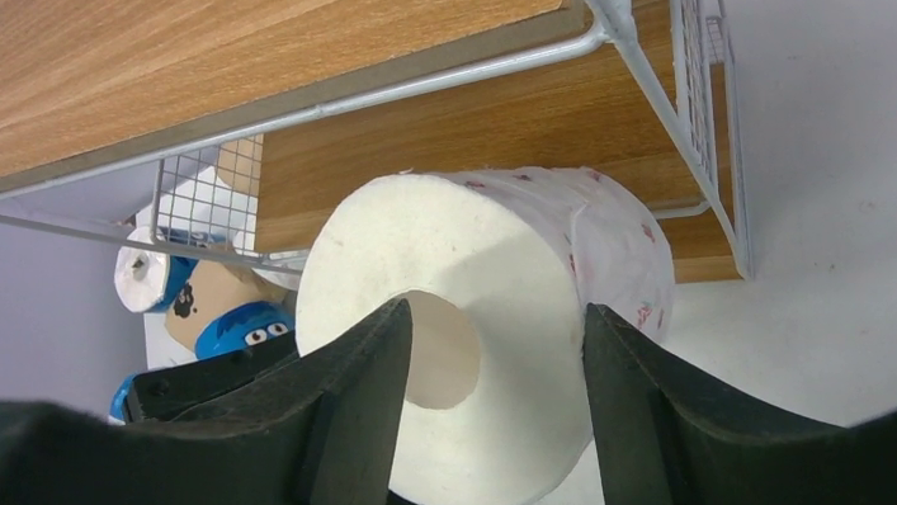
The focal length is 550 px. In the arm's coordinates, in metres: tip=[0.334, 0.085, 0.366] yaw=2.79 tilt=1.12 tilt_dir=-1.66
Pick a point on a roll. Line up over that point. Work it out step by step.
Roll: pixel (504, 248)
Going straight down, the gripper lands at: (501, 309)
Error right in the picture ≈ 0.004 m
Error up in the picture ≈ 0.016 m
Picture right, in the arm's axes = (cos(yaw), sin(yaw)) = (cos(2.79), sin(2.79)) = (-0.939, 0.344)
Picture up, in the arm's axes = (-sin(yaw), cos(yaw)) = (-0.344, -0.939)
Move = error right * picture right + error up * picture up = 0.004 * (-0.939, 0.344) + 0.016 * (-0.344, -0.939) = (-0.009, -0.014) m
Target = tip + move = (0.334, 0.085) + (-0.009, -0.014) = (0.325, 0.071) m
Length of the move = sqrt((-0.009)^2 + (-0.014)^2) = 0.017 m
Lined up already (within 0.02 m)? 0.017 < 0.02, so yes
